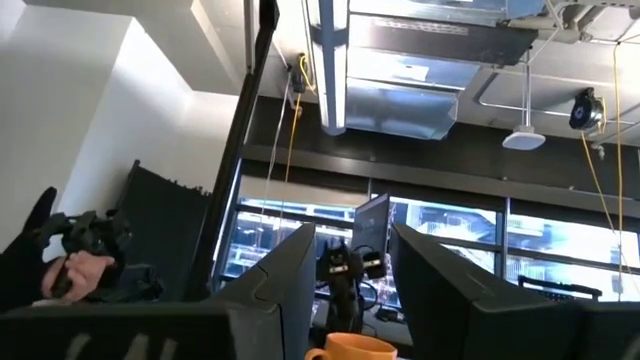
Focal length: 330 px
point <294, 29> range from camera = 129 in
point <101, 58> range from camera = 119 in
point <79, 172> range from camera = 109 in
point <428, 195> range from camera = 163 in
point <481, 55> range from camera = 101 in
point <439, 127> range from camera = 150 in
